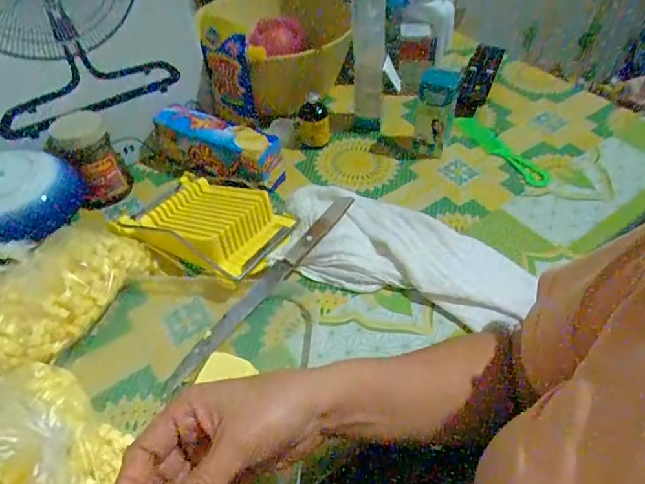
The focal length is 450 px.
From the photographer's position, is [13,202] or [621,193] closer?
[13,202]

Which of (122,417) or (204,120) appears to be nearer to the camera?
(122,417)

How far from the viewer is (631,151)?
1.982 ft

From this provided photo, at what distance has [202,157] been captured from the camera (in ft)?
1.967

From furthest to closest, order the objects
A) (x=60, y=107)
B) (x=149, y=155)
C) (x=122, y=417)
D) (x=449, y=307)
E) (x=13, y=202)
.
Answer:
1. (x=149, y=155)
2. (x=60, y=107)
3. (x=13, y=202)
4. (x=449, y=307)
5. (x=122, y=417)

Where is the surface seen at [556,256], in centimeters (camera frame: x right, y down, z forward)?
(26.1, 1.6, 48.9)

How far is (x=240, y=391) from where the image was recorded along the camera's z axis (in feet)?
0.932

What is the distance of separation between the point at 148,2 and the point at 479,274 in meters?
0.501

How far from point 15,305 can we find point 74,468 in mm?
180

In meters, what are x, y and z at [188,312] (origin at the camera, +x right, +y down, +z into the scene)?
(-0.139, 0.073, 0.471)

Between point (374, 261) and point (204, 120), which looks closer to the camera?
point (374, 261)

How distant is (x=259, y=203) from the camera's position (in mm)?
502

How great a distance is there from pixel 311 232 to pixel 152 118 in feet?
0.958

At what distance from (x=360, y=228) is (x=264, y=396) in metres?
0.260

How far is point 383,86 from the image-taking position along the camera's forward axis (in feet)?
2.272

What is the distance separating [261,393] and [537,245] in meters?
0.369

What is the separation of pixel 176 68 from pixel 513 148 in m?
0.479

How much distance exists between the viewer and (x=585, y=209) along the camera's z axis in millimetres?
540

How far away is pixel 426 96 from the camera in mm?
687

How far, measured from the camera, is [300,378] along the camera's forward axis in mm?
304

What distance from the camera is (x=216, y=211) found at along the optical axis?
1.675 feet

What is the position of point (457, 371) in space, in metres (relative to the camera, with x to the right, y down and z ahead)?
(0.112, 0.107, 0.365)

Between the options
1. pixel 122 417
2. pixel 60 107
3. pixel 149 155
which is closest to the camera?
pixel 122 417
